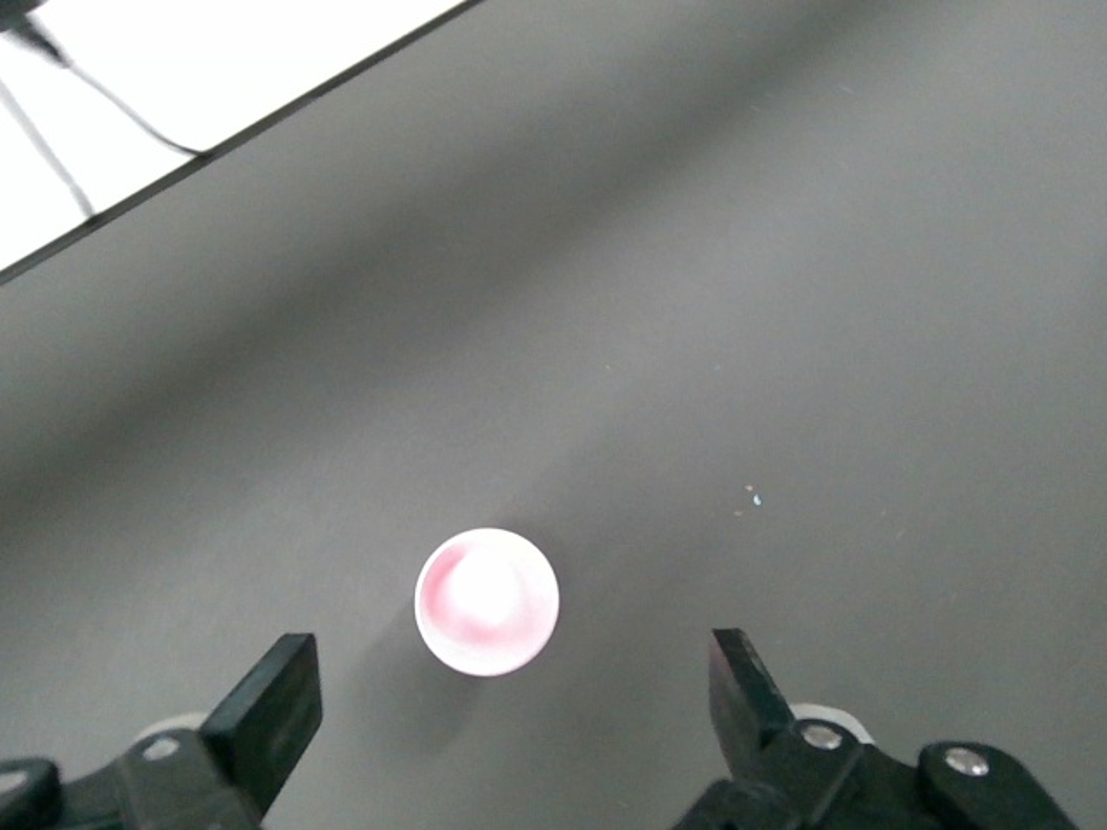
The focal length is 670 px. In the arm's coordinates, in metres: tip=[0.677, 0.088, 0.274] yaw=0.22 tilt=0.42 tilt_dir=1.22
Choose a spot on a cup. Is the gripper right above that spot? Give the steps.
Cup: at (488, 602)
Going straight down, the gripper lands at: (453, 639)
Error right in the image ≈ 0.018 m
Error up in the image ≈ 0.018 m
Image right, in the arm's axes = (cos(yaw), sin(yaw)) = (cos(0.22), sin(0.22)) = (0.976, 0.218)
Image up, in the arm's axes = (-sin(yaw), cos(yaw)) = (-0.218, 0.976)
Move = error right * image right + error up * image up = 0.018 * (0.976, 0.218) + 0.018 * (-0.218, 0.976) = (0.014, 0.021) m
Goal = tip + move = (0.677, 0.088) + (0.014, 0.021) = (0.691, 0.109) m
Length of the move = sqrt(0.014^2 + 0.021^2) = 0.025 m
Lined up (within 0.02 m)? 0.025 >= 0.02, so no
